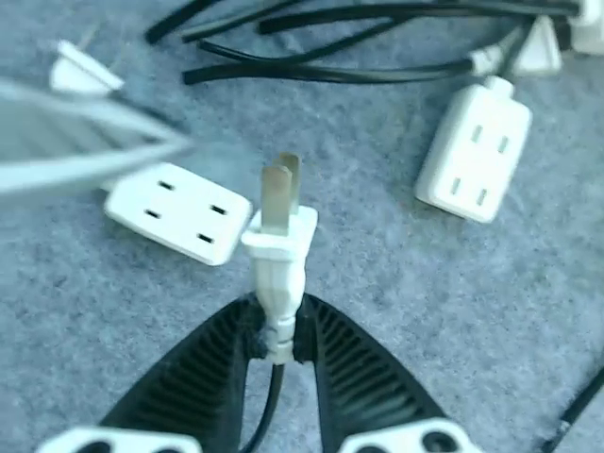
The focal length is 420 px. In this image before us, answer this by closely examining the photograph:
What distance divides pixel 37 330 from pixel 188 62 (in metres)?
0.13

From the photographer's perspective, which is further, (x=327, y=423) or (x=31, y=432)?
(x=31, y=432)

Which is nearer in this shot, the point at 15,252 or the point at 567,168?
the point at 15,252

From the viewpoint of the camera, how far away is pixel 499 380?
0.624ft

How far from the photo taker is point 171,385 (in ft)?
0.29

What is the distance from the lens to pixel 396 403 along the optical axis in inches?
3.40

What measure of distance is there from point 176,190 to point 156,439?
0.10 meters

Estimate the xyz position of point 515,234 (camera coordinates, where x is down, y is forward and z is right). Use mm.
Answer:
(3, 191, 90)

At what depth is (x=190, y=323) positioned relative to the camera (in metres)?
0.18

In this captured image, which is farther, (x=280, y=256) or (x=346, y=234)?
(x=346, y=234)

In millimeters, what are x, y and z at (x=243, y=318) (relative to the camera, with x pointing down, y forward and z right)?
(24, 113, -19)

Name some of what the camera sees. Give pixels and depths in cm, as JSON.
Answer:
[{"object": "white double outlet", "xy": [178, 213], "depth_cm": 16.1}, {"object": "white two-prong plug", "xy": [278, 247], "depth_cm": 9.8}]

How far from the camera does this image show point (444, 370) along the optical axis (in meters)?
0.19

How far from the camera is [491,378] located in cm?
19.0

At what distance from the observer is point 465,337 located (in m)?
0.19

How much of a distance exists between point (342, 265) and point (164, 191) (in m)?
0.08

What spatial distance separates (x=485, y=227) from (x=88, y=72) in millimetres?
176

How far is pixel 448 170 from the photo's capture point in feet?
0.56
